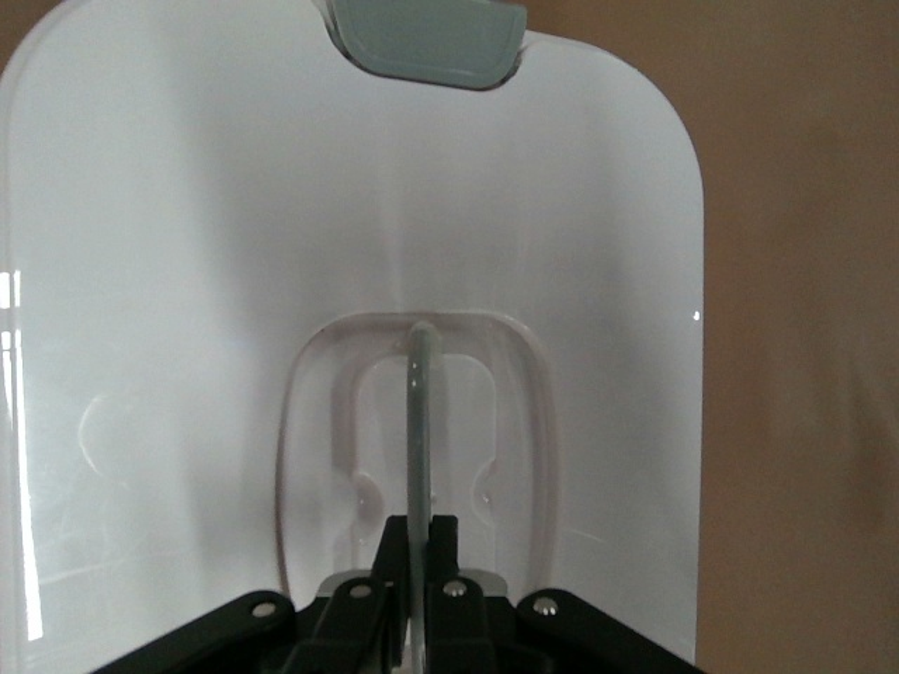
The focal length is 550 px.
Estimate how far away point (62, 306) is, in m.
0.179
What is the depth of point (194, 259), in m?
0.199
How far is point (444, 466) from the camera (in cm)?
22.6
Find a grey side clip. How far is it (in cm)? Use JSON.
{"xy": [451, 42], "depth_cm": 21.2}
